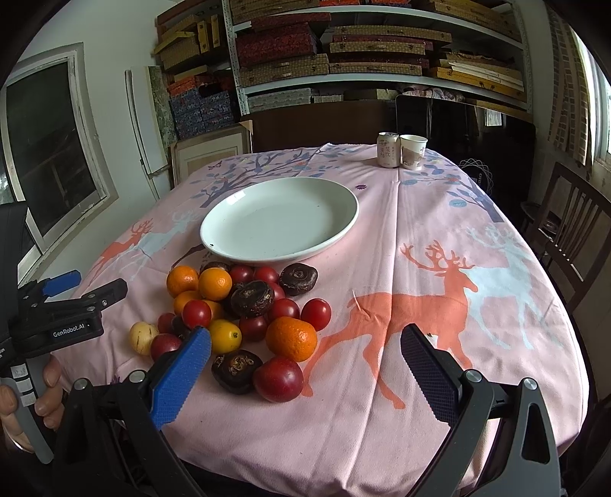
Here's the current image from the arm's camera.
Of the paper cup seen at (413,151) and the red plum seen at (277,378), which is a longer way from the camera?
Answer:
The paper cup is deeper.
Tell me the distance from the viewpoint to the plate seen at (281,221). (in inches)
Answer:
Somewhere near 15.5 in.
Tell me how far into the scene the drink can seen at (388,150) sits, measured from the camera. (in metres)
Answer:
Depth: 0.533 m.
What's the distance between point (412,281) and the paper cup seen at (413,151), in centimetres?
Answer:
Looks like 40.9 cm.
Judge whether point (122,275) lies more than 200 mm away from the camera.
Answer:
Yes.
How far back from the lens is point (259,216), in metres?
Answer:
The depth is 0.414 m.
